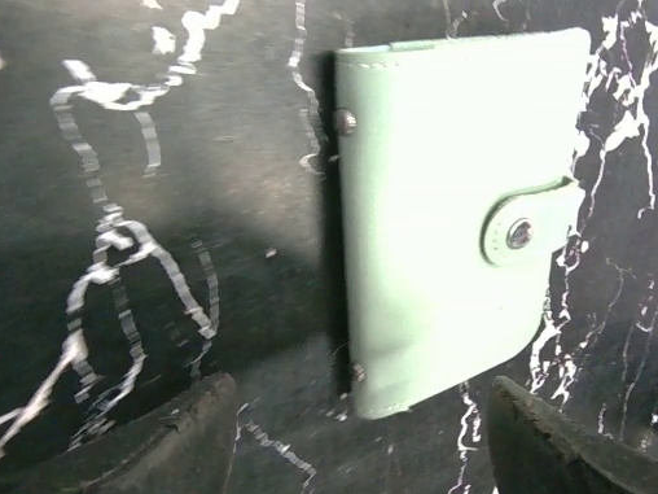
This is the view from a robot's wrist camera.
> Quick check: fingertips to the card holder located at <456, 108>, along the approach axis, how far? Answer in a sentence.
The forward offset of the card holder located at <456, 108> from the gripper's fingertips along the tool axis is 44 mm.
> How far must I translate sideways so my jaws align with the card holder located at <456, 108>? Answer in a sentence.
Seen from the wrist camera, the card holder located at <456, 108> is offset from the fingertips by 24 mm to the right.
